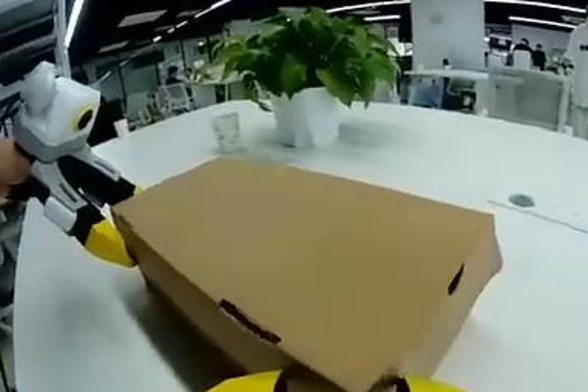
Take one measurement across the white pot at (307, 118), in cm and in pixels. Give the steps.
Real span ~ 14.5 cm
Opposite edges: (277, 125), (342, 112)
Span in pixels = sqrt((342 - 277)**2 + (125 - 112)**2) = 66 px
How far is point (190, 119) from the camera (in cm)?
130.1
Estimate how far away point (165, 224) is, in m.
0.201
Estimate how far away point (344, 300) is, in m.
0.132
